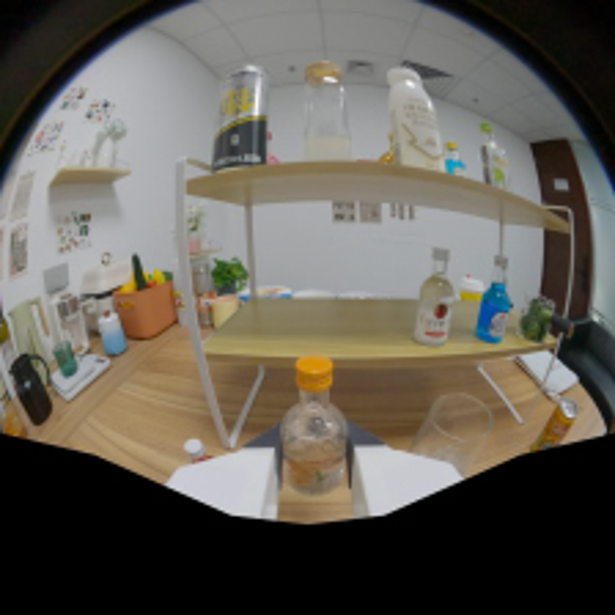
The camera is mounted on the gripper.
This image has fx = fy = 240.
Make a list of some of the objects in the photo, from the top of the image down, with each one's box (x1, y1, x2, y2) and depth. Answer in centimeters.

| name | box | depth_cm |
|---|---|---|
| blue bottle | [445, 143, 467, 176] | 24.3 |
| two-tier wooden shelf | [176, 159, 571, 448] | 26.2 |
| clear bottle with grey cap | [415, 247, 453, 346] | 20.9 |
| blue bottle | [475, 255, 511, 343] | 20.2 |
| green potted plant | [211, 258, 250, 297] | 136.1 |
| orange storage basket | [113, 280, 176, 338] | 58.2 |
| blue bottle | [99, 310, 126, 357] | 48.1 |
| clear drinking glass | [409, 393, 494, 478] | 18.5 |

